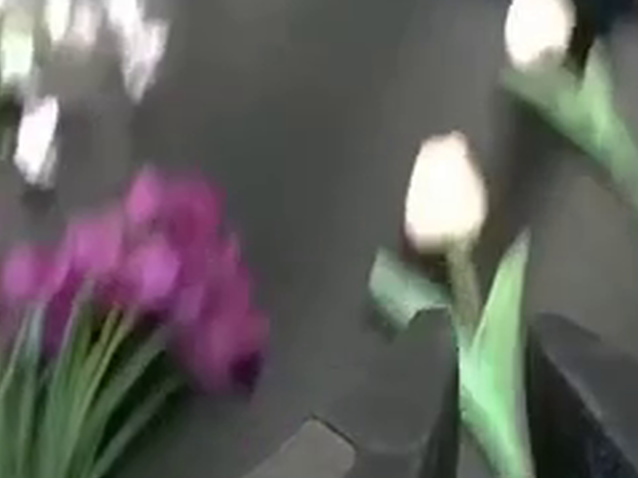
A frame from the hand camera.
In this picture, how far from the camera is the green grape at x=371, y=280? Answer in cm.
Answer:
I don't see any green grape in this image.
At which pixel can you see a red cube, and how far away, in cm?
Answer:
I can't find the red cube in this picture.
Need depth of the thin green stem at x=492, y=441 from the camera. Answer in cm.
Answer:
The camera is separated from the thin green stem at x=492, y=441 by 31.4 centimetres.
